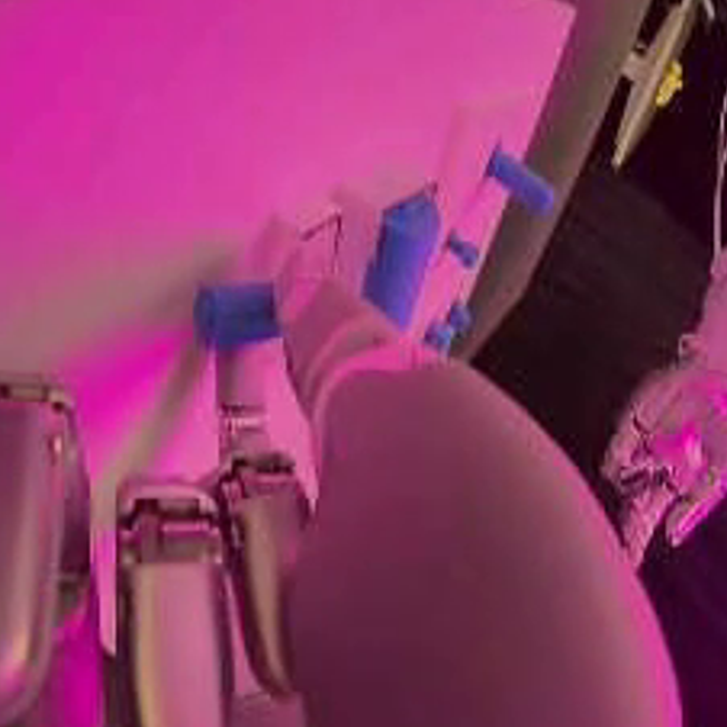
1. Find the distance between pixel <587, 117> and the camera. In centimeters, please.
49.2 cm
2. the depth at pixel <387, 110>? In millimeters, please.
157 mm
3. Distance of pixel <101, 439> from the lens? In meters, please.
0.114 m
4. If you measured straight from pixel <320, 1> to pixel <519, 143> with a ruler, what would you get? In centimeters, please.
23.7 cm
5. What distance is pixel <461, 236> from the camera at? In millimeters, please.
283 mm
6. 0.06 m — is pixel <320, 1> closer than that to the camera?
no
